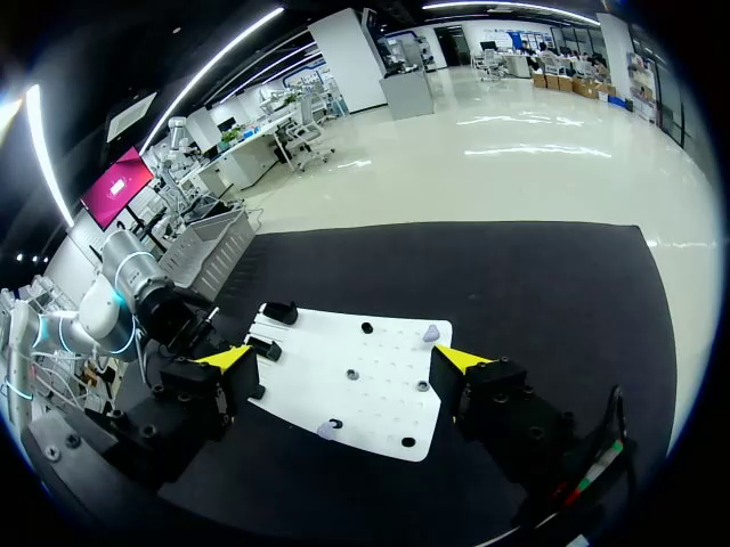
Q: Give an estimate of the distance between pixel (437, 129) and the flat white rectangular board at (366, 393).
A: about 315.3 cm
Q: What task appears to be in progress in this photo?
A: A gripper appears to be positioned over a flat panel with small parts on it, possibly to handle or assemble them.
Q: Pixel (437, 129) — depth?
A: about 254.7 cm
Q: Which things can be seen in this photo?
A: The view includes gripper jaws with yellow tips, a white board holding small parts, a black work surface, a robotic arm, a grey crate, a pink screen, desks, office chairs and cardboard boxes.
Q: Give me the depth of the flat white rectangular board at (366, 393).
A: about 23.3 cm
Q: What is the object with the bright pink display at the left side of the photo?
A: It is a flat screen mounted on a stand.
